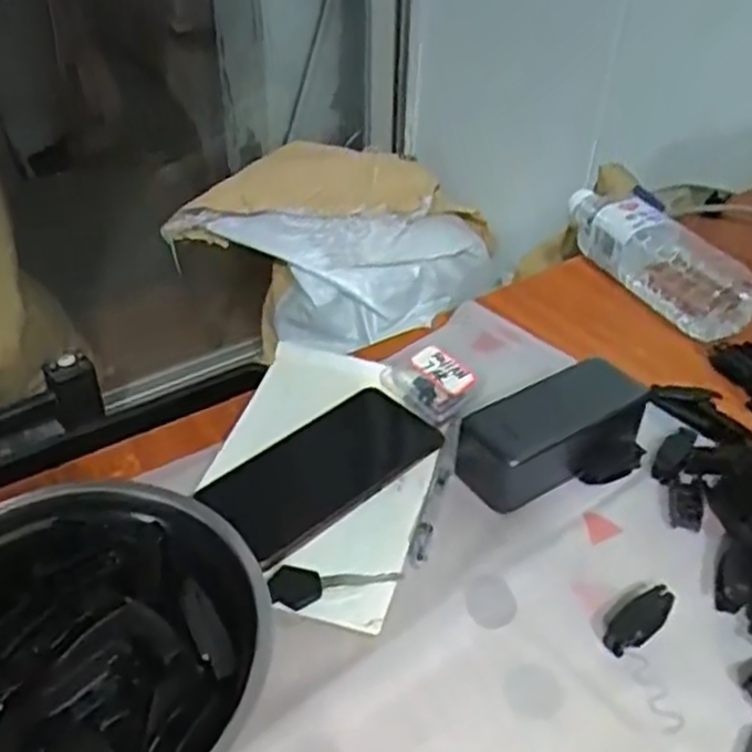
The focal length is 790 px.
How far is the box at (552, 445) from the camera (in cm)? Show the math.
Endpoints: (460, 479), (639, 382)
Actual size ≈ 14.1 cm
Size in the image = √((639 − 460)² + (479 − 382)²) = 204 px
Distance = focal length × actual size / size in the image = 790 × 14.1 / 204 = 54.6 cm
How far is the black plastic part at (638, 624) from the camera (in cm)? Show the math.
Endpoints: (607, 649), (671, 592)
Actual size ≈ 4.9 cm
Size in the image = √((671 − 607)² + (649 − 592)²) = 86 px
Distance = focal length × actual size / size in the image = 790 × 4.9 / 86 = 45.0 cm
